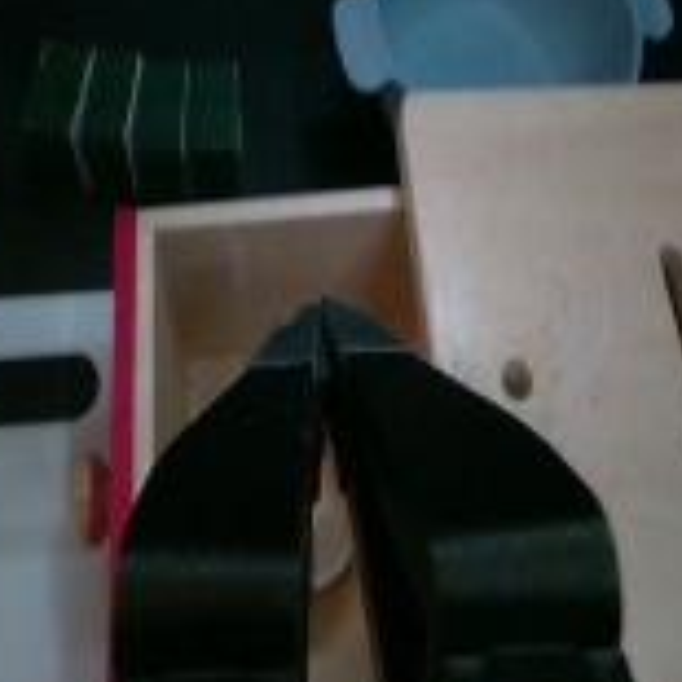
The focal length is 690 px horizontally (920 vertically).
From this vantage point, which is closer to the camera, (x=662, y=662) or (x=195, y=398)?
(x=662, y=662)

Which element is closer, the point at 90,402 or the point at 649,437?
the point at 649,437

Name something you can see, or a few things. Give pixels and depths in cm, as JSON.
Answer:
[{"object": "drawer", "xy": [209, 288], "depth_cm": 24.3}, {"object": "box", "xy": [600, 244], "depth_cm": 20.3}]

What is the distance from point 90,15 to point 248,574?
13.36 inches

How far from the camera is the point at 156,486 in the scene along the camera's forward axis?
0.262 feet

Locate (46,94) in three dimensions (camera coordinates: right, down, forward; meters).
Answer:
(-0.132, -0.082, 0.291)

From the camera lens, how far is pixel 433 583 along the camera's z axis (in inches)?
2.90

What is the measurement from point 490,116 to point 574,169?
27mm

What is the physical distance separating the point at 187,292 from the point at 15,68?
172 mm

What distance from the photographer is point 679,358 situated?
0.195 metres

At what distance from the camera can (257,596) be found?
7.2 centimetres

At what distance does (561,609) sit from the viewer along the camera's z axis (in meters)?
0.075

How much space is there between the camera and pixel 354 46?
0.272 metres

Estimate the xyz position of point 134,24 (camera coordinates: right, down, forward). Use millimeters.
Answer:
(-111, -127, 351)

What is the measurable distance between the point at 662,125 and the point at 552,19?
133 millimetres

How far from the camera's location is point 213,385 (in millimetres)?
289

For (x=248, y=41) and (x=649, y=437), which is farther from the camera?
(x=248, y=41)

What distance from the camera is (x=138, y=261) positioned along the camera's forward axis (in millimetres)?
211
